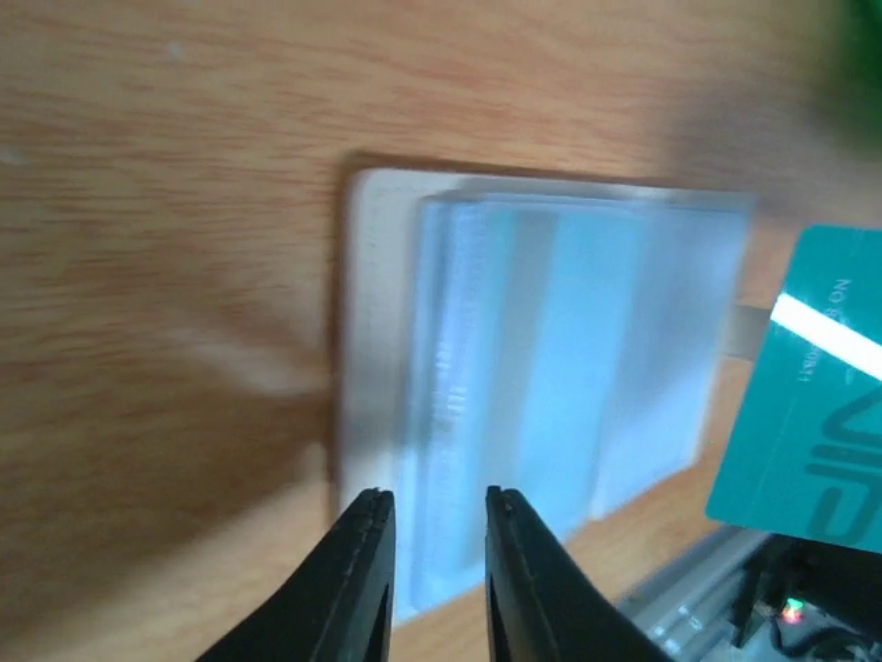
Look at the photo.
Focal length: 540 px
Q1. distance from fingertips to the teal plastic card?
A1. 105 mm

